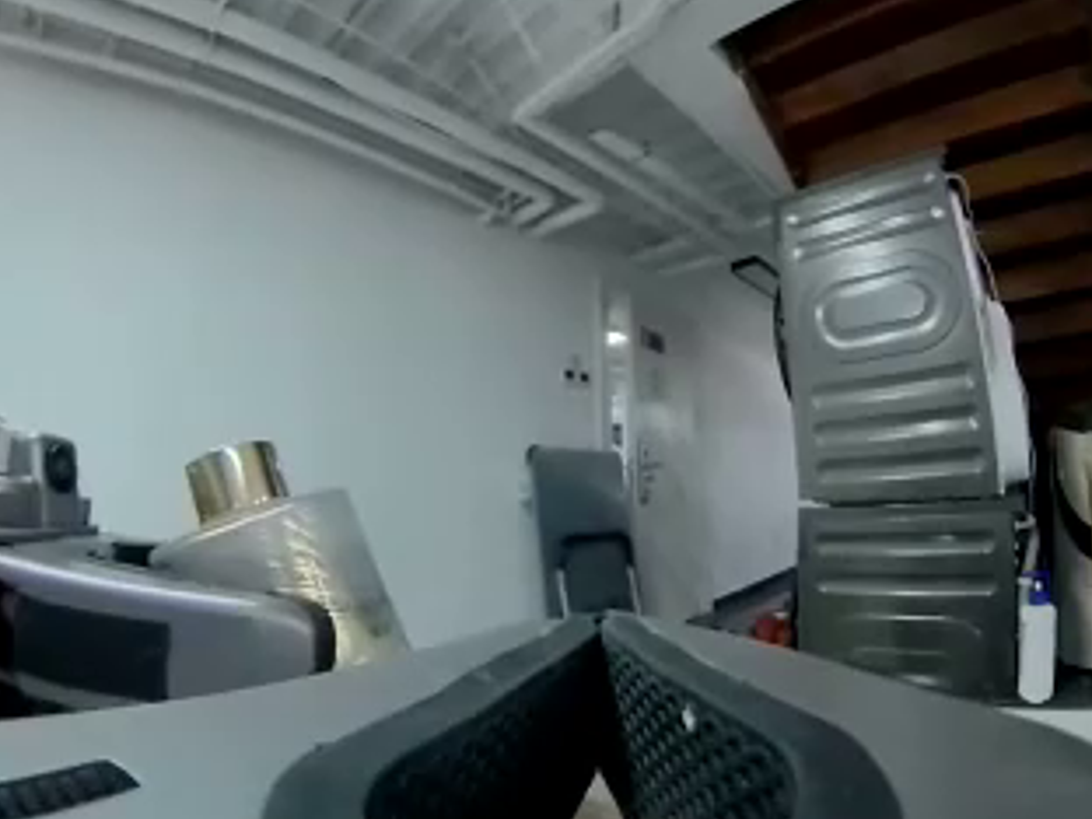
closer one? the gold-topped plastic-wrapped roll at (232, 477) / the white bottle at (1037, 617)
the gold-topped plastic-wrapped roll
